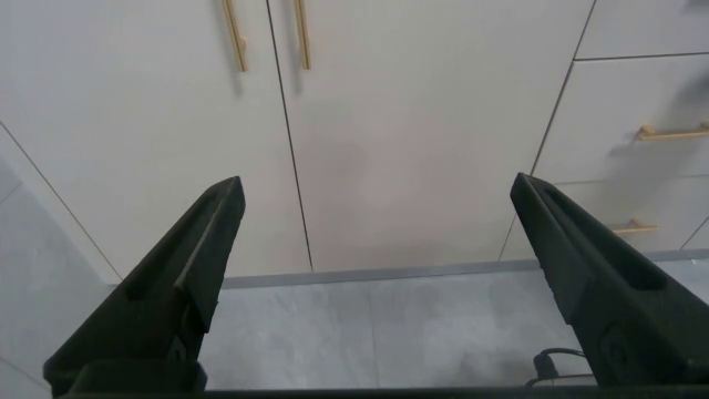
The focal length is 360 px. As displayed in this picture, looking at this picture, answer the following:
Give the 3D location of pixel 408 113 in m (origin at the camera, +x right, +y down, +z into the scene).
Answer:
(0.098, -0.163, 0.651)

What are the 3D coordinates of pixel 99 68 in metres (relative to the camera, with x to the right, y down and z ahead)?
(-0.390, -0.208, 0.548)

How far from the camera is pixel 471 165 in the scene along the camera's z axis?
743mm

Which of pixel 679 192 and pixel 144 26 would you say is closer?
pixel 144 26

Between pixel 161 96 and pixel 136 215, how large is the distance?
29.6 cm

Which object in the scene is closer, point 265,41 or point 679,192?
point 265,41

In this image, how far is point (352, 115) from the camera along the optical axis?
650mm

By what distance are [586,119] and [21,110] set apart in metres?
0.978

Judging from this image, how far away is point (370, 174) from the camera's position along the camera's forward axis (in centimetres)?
75.2

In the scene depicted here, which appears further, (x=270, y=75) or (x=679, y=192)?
(x=679, y=192)

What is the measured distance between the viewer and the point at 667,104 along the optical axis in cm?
65.6

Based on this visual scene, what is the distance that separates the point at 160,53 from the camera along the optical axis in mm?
536

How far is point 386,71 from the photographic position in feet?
1.953

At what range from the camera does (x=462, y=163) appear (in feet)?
2.426

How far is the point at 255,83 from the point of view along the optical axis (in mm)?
603

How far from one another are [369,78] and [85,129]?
50.4 cm

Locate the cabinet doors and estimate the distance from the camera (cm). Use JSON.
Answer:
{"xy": [387, 122], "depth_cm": 66.5}

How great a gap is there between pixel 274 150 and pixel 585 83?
568 millimetres
